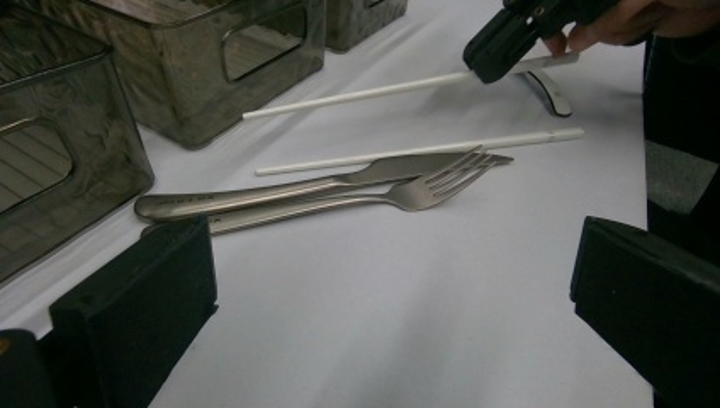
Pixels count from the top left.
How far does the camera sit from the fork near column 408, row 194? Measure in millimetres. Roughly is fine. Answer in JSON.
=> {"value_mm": 217}
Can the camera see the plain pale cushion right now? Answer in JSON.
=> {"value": false}
